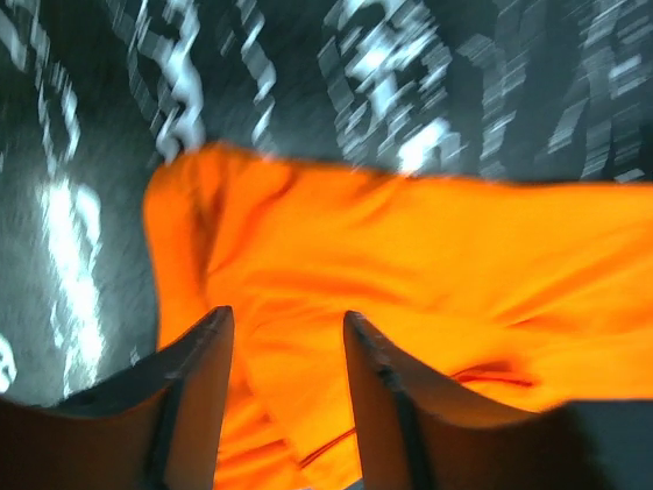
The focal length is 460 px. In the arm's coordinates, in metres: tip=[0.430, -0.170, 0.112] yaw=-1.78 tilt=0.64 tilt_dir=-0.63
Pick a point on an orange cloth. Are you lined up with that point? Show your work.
Orange cloth: at (523, 290)
Going straight down, the gripper lands at: (239, 253)
Offset right in the image ≈ 0.187 m
Offset up in the image ≈ -0.038 m
Image right, in the arm's axes = (cos(yaw), sin(yaw)) = (cos(-1.78), sin(-1.78)) = (-0.208, -0.978)
Image up, in the arm's axes = (-sin(yaw), cos(yaw)) = (0.978, -0.208)
Move = offset right · image right + offset up · image up = 0.187 · (-0.208, -0.978) + (-0.038) · (0.978, -0.208) = (-0.076, -0.175) m
New position = tip + move = (0.430, -0.170) + (-0.076, -0.175) = (0.354, -0.345) m
Length of the move = √((-0.076)² + (-0.175)²) = 0.191 m
Lined up (within 0.02 m)? 0.191 ≥ 0.02, so no
